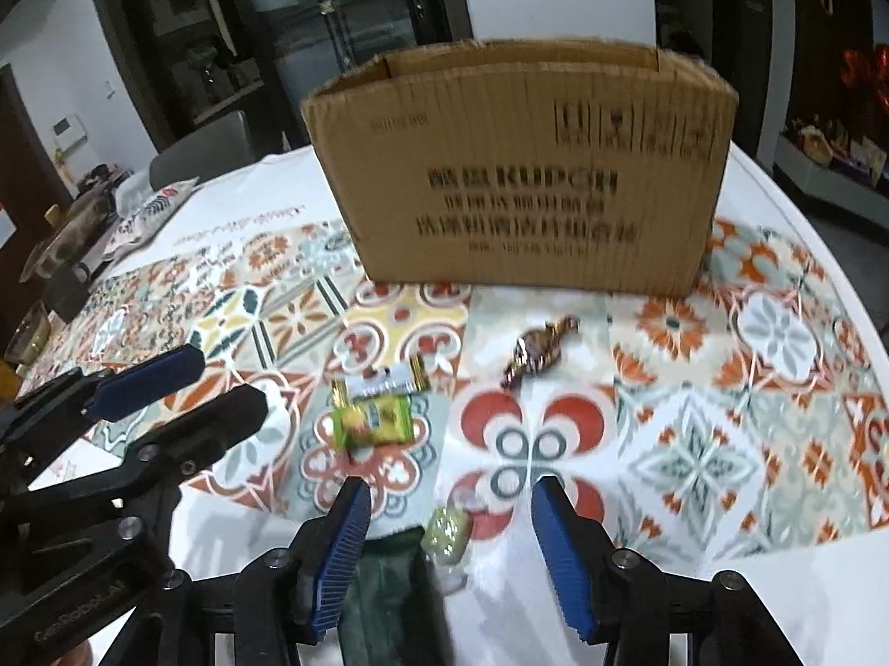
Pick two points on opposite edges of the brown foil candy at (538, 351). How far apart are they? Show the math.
Real size ≈ 2.4 cm
Edge pixels: (527, 331), (548, 368)
Size in pixels = √((548 − 527)² + (368 − 331)²) = 43 px
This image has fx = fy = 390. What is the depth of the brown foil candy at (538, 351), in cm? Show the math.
Depth = focal length × real size / size in pixels = 390 × 2.4 / 43 = 21.8 cm
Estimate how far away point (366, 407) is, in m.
0.209
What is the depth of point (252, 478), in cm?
21.0
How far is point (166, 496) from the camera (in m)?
0.082
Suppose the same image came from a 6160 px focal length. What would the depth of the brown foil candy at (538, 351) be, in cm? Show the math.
Depth = focal length × real size / size in pixels = 6160 × 2.4 / 43 = 343.8 cm
